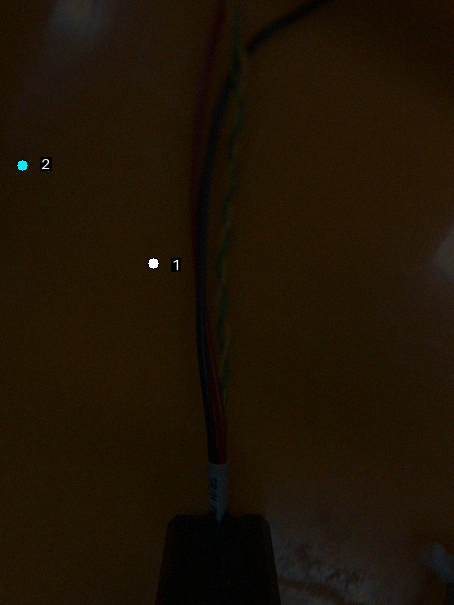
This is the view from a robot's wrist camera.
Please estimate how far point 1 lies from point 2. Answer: 1.2 inches
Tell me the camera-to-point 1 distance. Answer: 3.5 inches
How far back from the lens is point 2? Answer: 3.3 inches
